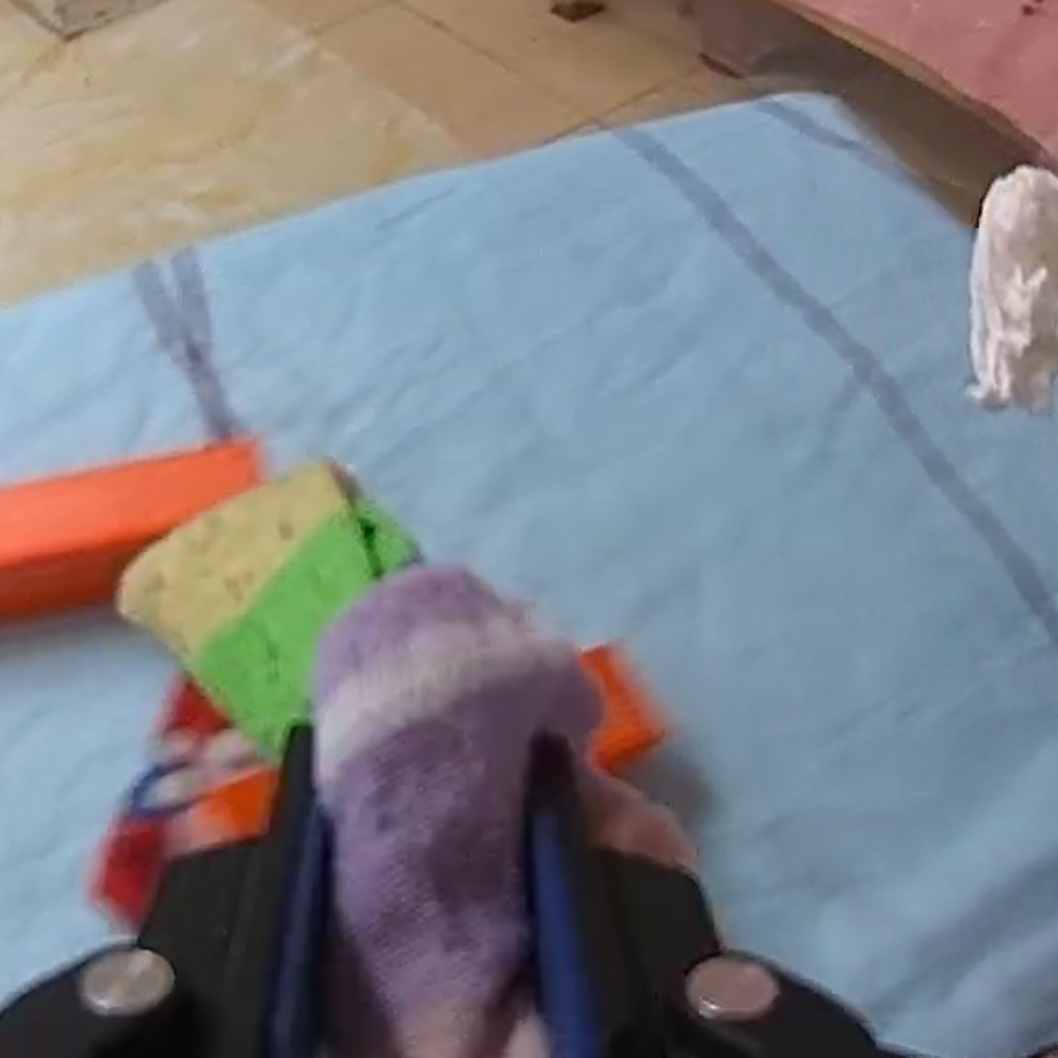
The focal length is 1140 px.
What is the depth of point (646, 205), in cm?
34.5
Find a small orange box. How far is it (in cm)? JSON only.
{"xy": [52, 545], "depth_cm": 24.8}
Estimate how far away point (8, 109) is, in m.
1.748
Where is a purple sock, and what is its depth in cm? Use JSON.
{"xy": [440, 685], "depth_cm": 10.1}
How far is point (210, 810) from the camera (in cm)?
20.4
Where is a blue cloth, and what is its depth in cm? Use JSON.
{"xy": [981, 770], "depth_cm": 23.0}
